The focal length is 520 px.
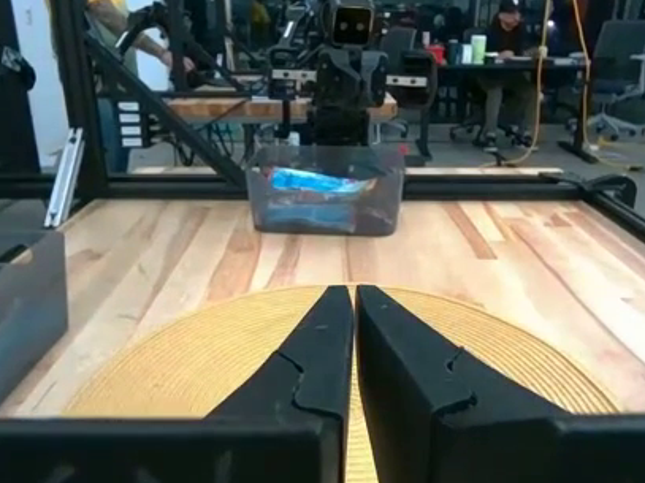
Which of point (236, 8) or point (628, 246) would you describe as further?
point (236, 8)

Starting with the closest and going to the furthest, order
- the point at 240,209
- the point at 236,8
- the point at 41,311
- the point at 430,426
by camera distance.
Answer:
1. the point at 430,426
2. the point at 41,311
3. the point at 240,209
4. the point at 236,8

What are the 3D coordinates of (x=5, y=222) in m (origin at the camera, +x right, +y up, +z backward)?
(-0.424, 0.026, -0.676)

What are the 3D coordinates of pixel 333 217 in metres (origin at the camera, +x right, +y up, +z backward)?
(0.013, 0.029, -0.628)

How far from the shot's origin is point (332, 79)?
538 mm

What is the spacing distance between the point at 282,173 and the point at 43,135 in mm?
3100

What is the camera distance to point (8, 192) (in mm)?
769

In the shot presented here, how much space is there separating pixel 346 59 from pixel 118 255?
331 mm

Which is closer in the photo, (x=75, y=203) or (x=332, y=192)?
(x=332, y=192)

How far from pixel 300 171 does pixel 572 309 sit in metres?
0.37

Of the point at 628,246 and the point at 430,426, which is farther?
the point at 628,246

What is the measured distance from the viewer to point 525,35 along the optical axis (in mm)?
4261

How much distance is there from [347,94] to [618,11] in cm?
518.3

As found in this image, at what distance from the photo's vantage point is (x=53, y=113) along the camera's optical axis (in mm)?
3216

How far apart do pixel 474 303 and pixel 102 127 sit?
567 millimetres

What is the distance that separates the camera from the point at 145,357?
0.40 meters

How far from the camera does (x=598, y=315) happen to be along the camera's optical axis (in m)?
0.46

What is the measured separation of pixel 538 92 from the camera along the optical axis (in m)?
4.29

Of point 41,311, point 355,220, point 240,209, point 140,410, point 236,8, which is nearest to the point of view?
point 140,410

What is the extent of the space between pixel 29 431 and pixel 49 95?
3.68 metres

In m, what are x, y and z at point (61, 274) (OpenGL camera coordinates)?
(-0.215, -0.027, -0.419)

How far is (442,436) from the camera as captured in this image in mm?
58

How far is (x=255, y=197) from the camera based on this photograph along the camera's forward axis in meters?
0.64
